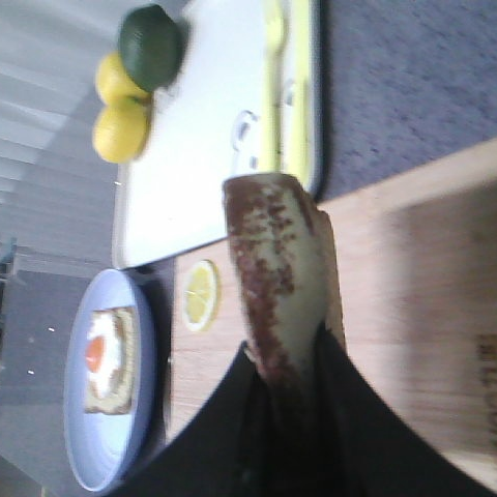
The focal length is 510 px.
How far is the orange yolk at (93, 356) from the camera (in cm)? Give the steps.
Physical size ≈ 3.5 cm
Edge pixels: (91, 370), (97, 337)
Apparent size = sqrt((97 - 91)^2 + (370 - 337)^2) = 34 px
Depth = focal length * physical size / apparent size = 510 * 3.5 / 34 = 52.5 cm
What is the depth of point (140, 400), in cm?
46.6
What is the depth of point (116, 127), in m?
0.592
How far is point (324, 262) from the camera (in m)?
0.108
